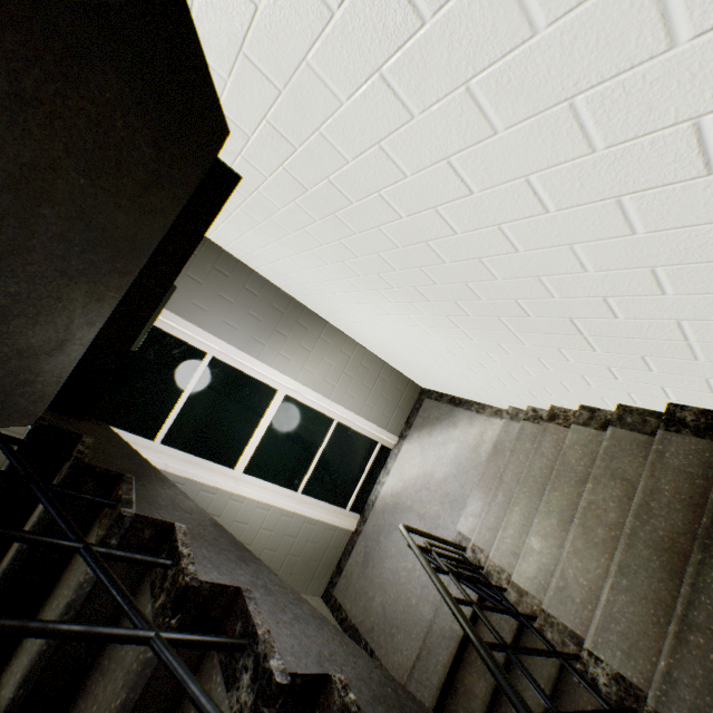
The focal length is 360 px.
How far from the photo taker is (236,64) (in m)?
1.26

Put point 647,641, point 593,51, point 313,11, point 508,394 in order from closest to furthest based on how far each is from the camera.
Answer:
point 593,51
point 313,11
point 647,641
point 508,394

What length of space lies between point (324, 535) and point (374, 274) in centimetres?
352

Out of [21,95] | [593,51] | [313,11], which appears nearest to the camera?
[593,51]

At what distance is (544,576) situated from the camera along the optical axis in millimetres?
2312

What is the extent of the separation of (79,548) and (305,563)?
3930 millimetres

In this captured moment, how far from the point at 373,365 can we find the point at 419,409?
927mm

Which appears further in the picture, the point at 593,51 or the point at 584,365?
the point at 584,365

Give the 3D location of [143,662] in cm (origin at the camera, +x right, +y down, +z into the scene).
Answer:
(-56, 80, 93)

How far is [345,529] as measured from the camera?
461 cm

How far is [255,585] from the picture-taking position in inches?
44.2

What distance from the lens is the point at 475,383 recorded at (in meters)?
3.56

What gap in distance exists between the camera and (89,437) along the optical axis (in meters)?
1.58

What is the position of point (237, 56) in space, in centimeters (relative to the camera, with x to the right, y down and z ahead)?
(-41, -103, 122)

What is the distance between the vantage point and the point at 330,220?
1950 millimetres

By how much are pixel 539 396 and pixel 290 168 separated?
8.32 ft

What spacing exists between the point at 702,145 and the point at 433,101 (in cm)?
66

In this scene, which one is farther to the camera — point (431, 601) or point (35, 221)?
point (431, 601)

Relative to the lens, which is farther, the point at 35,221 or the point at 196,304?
the point at 196,304

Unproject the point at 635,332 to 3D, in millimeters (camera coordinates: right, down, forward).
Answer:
(1222, -105, 1562)

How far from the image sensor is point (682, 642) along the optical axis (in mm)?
1427

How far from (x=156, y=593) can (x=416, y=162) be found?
1635mm

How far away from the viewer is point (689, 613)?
1450 mm
